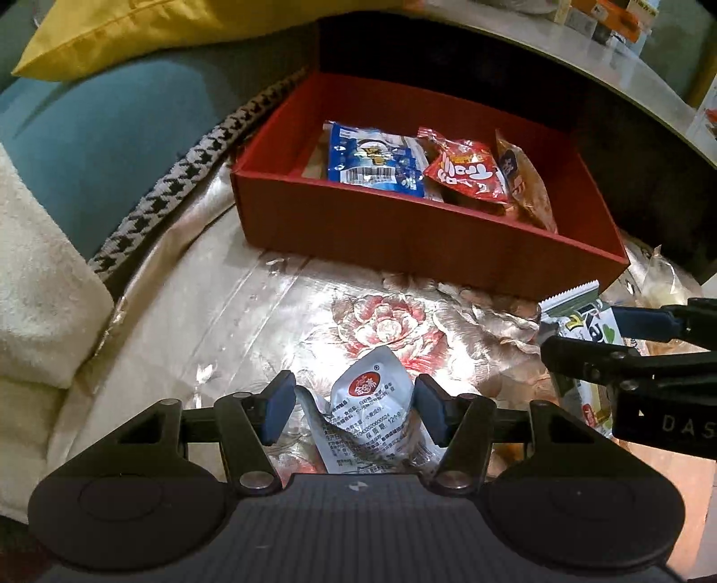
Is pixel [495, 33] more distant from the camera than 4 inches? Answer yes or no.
Yes
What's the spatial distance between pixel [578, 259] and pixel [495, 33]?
8.6 inches
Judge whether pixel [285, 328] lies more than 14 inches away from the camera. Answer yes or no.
No
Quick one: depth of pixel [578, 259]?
7.6 inches
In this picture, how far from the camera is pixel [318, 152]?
12.1 inches
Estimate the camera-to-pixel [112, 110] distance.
5.8 inches
